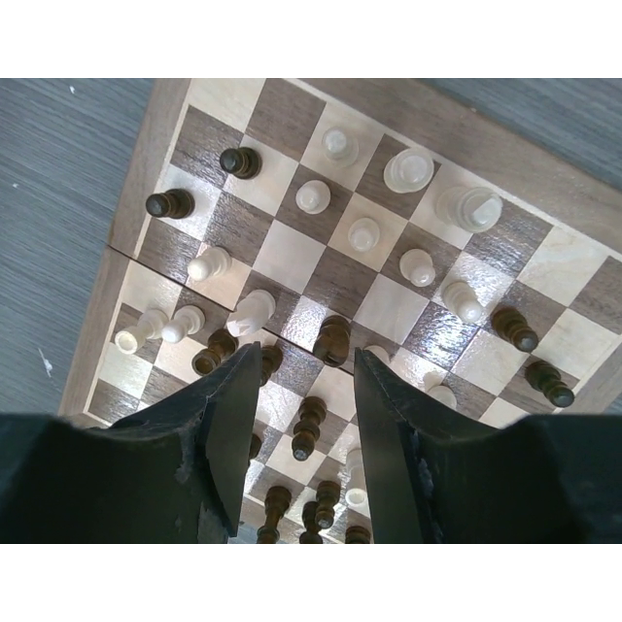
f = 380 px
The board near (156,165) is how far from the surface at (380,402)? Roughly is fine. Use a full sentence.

The straight-line distance between the surface at (380,402) and the board near (156,165) is 17 cm.

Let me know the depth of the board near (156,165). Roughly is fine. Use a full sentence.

Measured from the camera, the board near (156,165) is 20 cm away.

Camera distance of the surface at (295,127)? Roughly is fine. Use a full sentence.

From where the picture was taken, the surface at (295,127) is about 18 cm away.

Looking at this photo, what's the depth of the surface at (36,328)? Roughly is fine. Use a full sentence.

The estimated depth of the surface at (36,328) from the camera is 27 cm.

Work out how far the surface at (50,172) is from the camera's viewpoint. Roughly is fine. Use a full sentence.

The surface at (50,172) appears at a camera distance of 23 cm.

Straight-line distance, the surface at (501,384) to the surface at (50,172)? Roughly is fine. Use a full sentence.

From the surface at (501,384) to the surface at (50,172) it is 29 cm.

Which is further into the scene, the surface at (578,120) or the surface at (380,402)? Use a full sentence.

From the camera's viewpoint, the farther of the surface at (578,120) and the surface at (380,402) is the surface at (578,120).

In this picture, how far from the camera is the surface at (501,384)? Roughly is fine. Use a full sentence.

The surface at (501,384) lies at roughly 21 cm from the camera.

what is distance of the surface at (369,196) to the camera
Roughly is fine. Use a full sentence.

Measured from the camera, the surface at (369,196) is 19 cm away.

